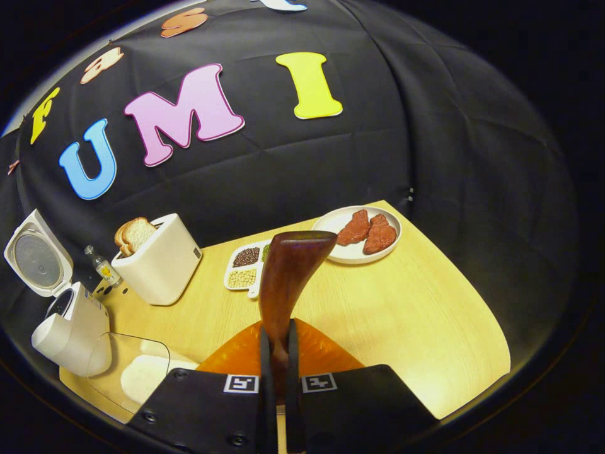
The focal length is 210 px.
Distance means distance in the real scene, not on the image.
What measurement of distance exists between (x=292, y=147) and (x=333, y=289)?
46.5cm

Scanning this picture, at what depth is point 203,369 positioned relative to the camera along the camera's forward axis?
64 millimetres

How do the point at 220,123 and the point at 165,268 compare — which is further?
the point at 220,123

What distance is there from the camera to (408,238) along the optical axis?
0.379 m

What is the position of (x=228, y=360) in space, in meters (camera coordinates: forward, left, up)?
(0.075, 0.034, -0.076)

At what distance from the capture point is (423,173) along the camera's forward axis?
2.152 feet

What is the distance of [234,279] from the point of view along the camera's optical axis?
0.395m

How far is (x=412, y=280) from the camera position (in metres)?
0.292

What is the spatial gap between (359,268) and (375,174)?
46.3 centimetres

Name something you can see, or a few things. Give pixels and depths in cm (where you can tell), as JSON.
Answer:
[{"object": "toaster", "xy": [159, 265], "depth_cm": 35.5}, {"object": "small bottle", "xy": [103, 268]}, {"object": "cooker", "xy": [71, 331]}, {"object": "divided dish", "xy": [246, 268], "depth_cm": 41.8}, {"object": "bench", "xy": [427, 315], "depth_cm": 22.7}, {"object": "plate", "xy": [355, 250], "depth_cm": 39.3}]

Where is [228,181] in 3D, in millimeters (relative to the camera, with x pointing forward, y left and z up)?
(581, 225, 160)

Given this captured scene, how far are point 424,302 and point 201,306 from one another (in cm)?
41.6

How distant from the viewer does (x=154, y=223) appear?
0.432 meters

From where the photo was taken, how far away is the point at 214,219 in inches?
24.86

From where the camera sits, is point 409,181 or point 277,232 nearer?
point 277,232

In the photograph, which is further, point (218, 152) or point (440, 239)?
point (440, 239)

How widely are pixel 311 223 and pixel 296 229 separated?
43mm

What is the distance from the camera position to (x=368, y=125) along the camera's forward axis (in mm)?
575
